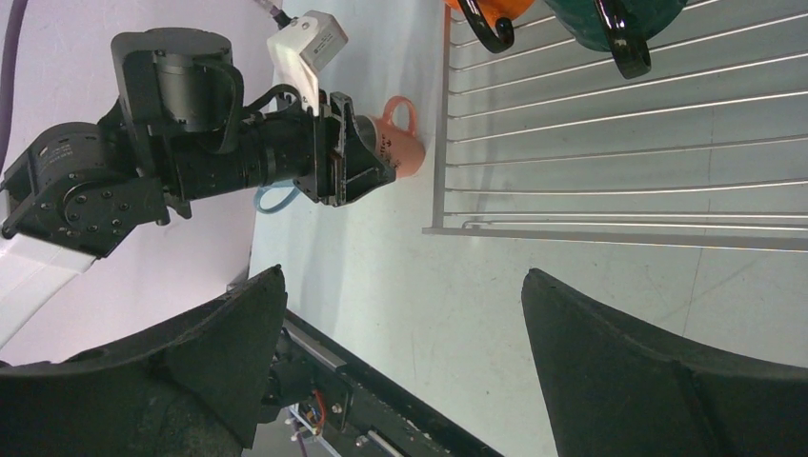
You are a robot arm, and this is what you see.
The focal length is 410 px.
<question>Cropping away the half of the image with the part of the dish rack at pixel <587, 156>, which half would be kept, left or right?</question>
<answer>left</answer>
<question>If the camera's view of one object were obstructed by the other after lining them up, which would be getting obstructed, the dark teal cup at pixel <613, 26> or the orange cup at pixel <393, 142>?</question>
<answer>the orange cup</answer>
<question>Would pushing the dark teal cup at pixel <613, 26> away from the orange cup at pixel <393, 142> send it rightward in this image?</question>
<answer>yes</answer>
